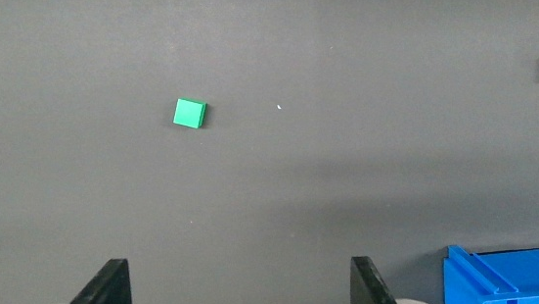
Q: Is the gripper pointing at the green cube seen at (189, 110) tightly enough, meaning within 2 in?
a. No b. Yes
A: a
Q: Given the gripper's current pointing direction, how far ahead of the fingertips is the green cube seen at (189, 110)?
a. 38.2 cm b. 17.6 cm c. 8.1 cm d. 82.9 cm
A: a
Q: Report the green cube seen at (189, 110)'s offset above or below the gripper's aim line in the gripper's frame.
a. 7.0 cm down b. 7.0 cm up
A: b
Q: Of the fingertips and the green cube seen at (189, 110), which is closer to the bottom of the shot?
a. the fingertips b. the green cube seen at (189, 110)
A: a
